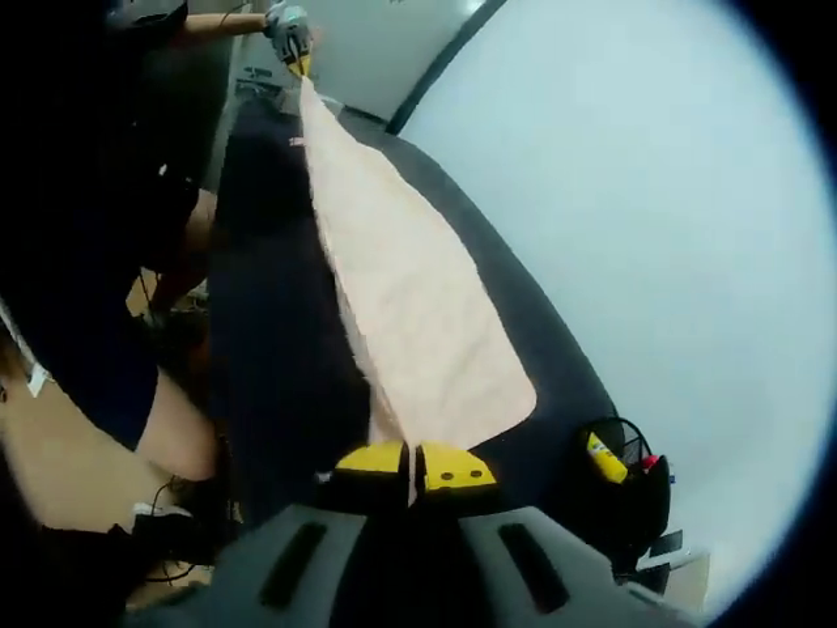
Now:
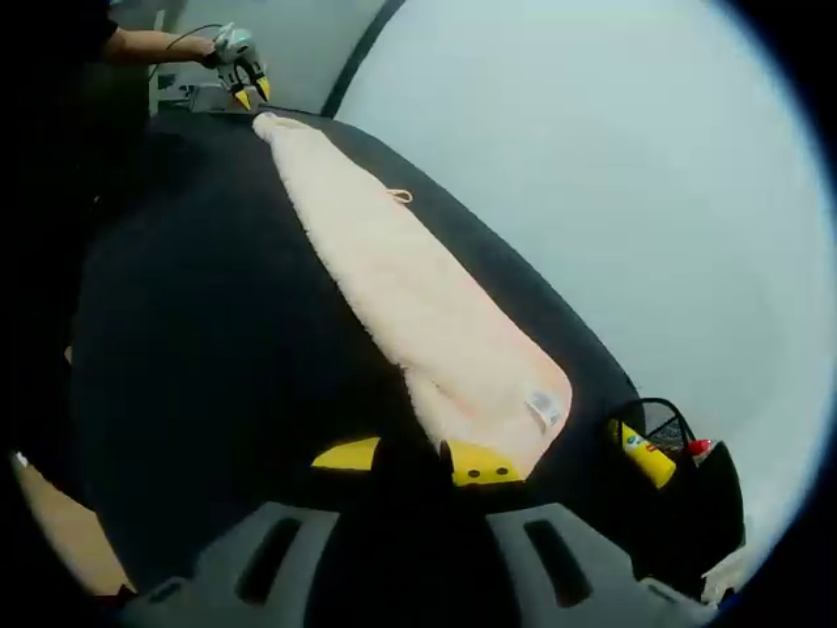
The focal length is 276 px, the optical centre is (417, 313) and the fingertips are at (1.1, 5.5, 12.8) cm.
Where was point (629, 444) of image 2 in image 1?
[593, 449]
